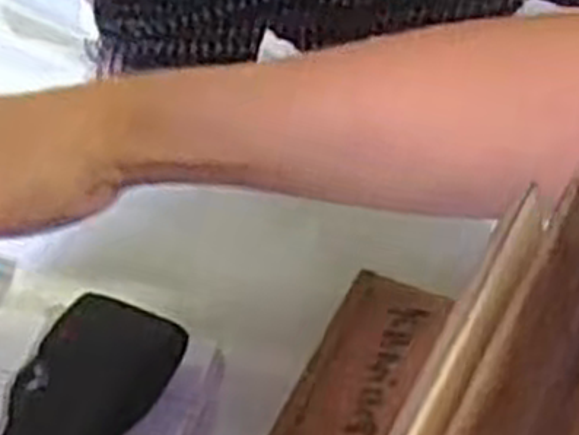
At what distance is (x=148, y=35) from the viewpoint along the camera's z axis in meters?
0.557

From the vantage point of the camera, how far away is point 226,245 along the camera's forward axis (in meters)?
0.495

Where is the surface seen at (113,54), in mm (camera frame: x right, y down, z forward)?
(-85, -81, 562)

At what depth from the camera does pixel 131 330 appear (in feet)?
1.534

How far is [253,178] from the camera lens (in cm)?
40.3

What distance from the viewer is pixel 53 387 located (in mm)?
466

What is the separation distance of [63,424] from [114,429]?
0.021 m

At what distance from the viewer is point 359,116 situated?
380 mm

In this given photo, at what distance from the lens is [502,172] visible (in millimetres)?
373

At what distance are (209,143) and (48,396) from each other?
0.137 metres

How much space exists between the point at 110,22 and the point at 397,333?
0.766 ft

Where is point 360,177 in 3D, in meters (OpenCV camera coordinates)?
(0.026, -0.014, 0.394)

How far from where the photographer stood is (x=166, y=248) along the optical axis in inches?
19.61

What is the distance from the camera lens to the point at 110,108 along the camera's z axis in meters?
0.392

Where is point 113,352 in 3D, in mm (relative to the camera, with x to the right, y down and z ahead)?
(-70, 54, 467)
